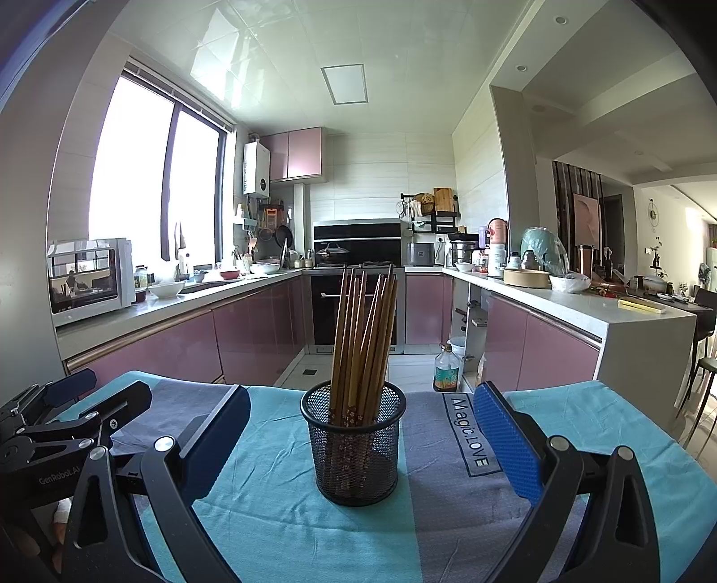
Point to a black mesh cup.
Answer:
[354,449]

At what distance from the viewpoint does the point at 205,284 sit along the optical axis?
59.55 inches

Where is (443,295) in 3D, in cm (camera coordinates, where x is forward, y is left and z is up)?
(232.7, -73.1, 13.1)

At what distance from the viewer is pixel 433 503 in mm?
200

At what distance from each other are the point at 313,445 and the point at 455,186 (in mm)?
3004

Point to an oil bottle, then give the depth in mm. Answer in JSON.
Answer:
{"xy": [446, 370], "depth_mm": 1703}

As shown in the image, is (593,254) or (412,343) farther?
(412,343)

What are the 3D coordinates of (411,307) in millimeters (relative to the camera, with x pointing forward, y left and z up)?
(2377, -445, 26)

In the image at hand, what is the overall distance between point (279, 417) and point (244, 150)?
2636mm

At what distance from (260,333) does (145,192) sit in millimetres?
1192

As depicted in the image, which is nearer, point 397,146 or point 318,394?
point 318,394

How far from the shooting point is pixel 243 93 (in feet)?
4.990

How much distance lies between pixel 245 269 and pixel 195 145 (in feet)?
3.779

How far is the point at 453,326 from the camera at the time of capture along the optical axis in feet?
6.740

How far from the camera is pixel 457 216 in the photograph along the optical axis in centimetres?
264.1

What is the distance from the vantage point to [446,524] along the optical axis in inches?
6.84

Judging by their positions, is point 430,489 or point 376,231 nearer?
point 430,489

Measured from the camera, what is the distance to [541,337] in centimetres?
75.9

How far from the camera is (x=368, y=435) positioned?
0.190 m
